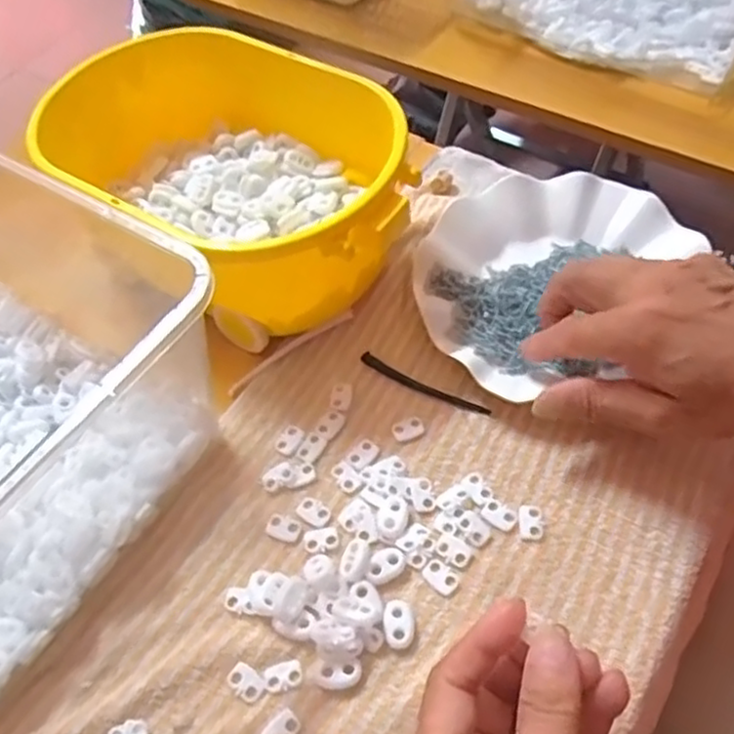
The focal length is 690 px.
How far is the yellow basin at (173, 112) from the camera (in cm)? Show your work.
Opposite edges: (49, 89), (383, 262)
Real size ≈ 24.8 cm
Size in the image = √((383 − 49)² + (262 − 89)²) = 376 px
Distance = focal length × real size ÷ size in the image = 690 × 24.8 ÷ 376 = 45.5 cm
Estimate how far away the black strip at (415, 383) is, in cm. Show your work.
Opposite edges: (361, 355), (488, 415)
Real size ≈ 8.5 cm
Size in the image = √((488 − 361)² + (415 − 355)²) = 140 px
Distance = focal length × real size ÷ size in the image = 690 × 8.5 ÷ 140 = 41.9 cm
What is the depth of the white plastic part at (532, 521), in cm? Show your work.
Opposite edges: (531, 505), (531, 541)
Real size ≈ 1.9 cm
Size in the image = 541 − 505 = 36 px
Distance = focal length × real size ÷ size in the image = 690 × 1.9 ÷ 36 = 36.4 cm
